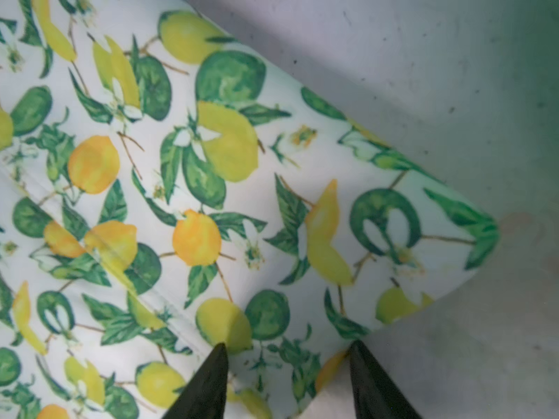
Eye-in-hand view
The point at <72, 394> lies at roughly 0.109 meters from the camera.
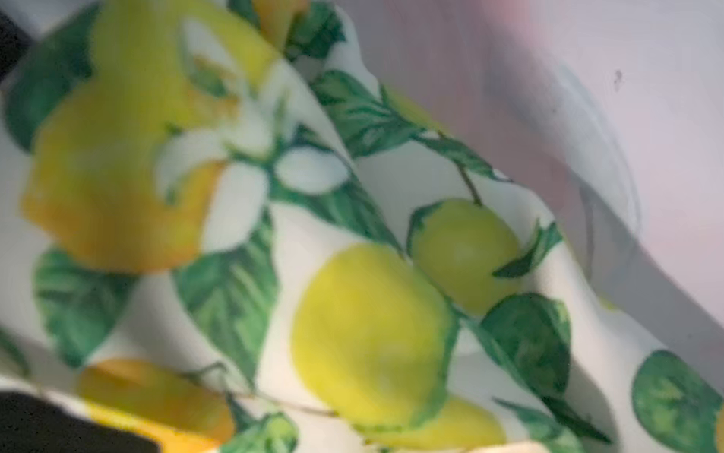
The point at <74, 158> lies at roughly 0.078 meters from the camera.
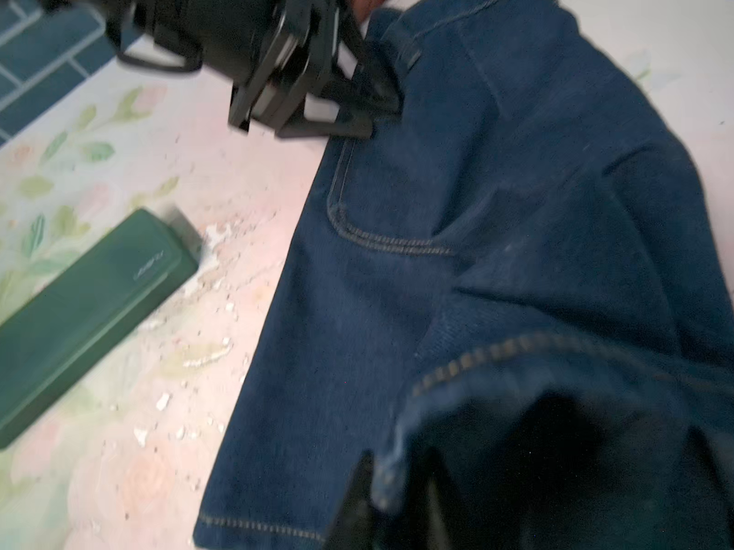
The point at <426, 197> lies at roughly 0.230 meters from the camera.
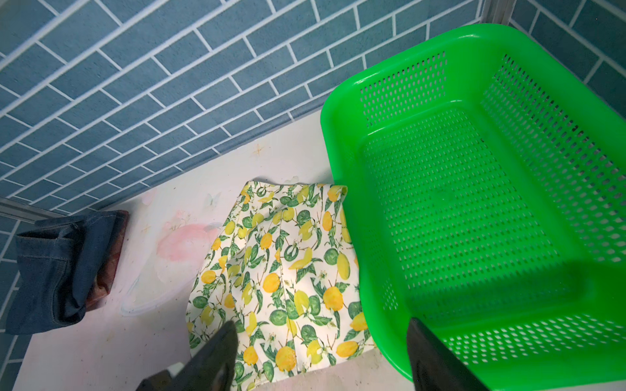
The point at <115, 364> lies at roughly 0.410 meters from the camera.
